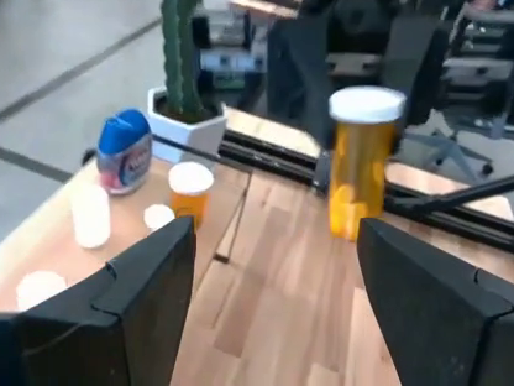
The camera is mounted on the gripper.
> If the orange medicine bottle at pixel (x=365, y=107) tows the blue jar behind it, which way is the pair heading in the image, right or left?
right
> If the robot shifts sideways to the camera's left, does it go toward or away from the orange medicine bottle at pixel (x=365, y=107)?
away from
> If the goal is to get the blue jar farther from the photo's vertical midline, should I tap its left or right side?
right
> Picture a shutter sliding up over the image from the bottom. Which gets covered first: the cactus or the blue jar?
the blue jar
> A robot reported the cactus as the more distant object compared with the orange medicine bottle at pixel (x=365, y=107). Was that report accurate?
yes
